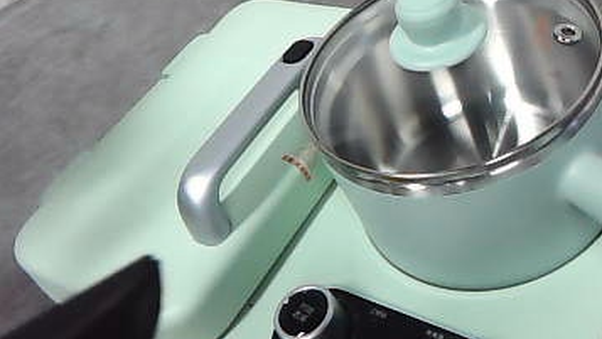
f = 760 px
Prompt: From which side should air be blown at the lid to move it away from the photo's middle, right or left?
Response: Left

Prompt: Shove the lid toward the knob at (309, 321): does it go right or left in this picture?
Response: Left

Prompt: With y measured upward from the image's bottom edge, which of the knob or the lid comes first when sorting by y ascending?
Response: The knob

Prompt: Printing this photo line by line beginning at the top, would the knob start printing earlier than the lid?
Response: No

